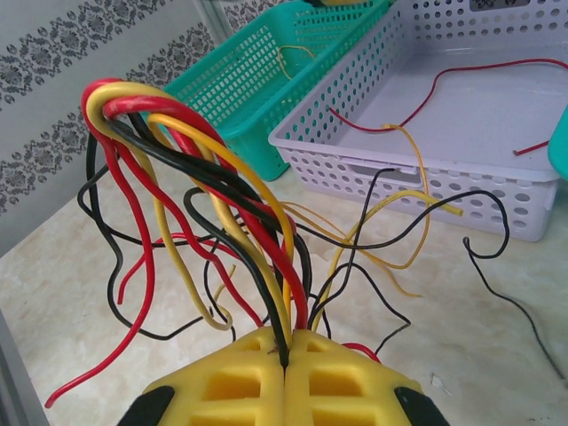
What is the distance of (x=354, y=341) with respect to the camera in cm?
26.9

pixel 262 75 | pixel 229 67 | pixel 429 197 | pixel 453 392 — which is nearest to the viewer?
pixel 453 392

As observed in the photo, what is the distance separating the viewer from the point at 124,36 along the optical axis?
2.279 ft

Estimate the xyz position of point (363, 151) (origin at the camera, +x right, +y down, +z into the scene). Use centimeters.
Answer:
(6.6, -5.5, 29.1)

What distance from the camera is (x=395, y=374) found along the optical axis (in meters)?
0.07

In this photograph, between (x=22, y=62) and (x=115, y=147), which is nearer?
(x=115, y=147)

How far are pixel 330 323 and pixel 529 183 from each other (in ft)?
0.57

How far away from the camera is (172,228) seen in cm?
46.0

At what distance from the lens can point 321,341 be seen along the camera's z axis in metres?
0.08

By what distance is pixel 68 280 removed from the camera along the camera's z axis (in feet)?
1.53

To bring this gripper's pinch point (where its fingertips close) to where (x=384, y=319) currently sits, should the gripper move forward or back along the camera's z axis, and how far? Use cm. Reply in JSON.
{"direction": "forward", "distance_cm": 17.9}

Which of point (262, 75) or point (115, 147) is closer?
point (115, 147)

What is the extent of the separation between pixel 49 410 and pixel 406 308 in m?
0.34

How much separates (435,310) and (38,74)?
28.62 inches

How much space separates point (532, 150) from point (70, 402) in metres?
0.50

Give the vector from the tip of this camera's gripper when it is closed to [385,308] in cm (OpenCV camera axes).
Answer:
(8.0, 3.8, 18.4)

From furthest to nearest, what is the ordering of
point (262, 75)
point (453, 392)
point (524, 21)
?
point (262, 75), point (524, 21), point (453, 392)

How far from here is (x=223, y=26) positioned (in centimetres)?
81.5

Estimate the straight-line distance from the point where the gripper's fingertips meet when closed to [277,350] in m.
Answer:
0.02

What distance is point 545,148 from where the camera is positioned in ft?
1.06

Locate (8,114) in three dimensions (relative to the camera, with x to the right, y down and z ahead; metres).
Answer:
(-0.476, -0.177, 0.596)

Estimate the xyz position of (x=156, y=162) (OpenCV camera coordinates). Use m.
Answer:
(-0.224, -0.095, 0.612)

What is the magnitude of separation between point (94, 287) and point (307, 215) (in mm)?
284

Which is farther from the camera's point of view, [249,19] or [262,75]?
[249,19]

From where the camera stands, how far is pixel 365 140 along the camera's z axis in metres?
0.43

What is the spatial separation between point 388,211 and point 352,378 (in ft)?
0.95

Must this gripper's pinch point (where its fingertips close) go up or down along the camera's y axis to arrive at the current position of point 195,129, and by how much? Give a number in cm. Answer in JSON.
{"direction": "up", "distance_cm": 5.3}
